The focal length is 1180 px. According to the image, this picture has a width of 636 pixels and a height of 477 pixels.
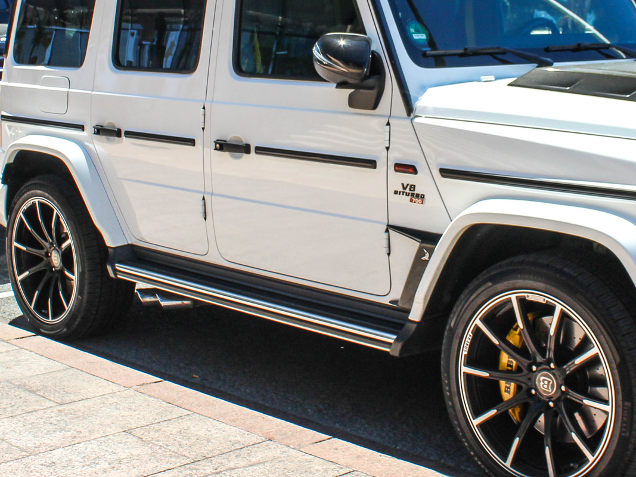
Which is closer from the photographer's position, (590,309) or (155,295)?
(590,309)

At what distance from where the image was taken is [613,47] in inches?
189

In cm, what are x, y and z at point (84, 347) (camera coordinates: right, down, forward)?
(-116, 54, 595)

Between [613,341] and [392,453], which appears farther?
[392,453]

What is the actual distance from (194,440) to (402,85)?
5.13 feet

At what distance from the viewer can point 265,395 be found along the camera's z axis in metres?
5.22

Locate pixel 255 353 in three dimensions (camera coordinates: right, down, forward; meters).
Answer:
(-0.31, 0.56, 5.85)

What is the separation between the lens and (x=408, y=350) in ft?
13.9

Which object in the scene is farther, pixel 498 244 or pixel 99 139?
pixel 99 139

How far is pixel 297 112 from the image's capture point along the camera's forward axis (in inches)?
181

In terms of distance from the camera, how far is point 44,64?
6.02 m

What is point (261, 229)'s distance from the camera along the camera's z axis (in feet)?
15.9

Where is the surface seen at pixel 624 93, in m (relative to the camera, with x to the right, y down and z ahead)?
(1.03, -0.48, 3.90)

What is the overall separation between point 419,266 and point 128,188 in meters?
1.79

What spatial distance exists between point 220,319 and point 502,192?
114 inches

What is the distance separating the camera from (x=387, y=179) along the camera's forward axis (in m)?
4.29

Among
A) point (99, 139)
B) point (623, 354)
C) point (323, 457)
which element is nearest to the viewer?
point (623, 354)

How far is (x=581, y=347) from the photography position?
3751 millimetres

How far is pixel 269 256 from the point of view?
15.9 ft

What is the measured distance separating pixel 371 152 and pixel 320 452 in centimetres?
113

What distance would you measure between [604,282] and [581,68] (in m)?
1.03

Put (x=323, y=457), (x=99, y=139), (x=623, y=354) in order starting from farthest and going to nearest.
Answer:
(x=99, y=139) → (x=323, y=457) → (x=623, y=354)

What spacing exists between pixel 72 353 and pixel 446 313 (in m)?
2.28
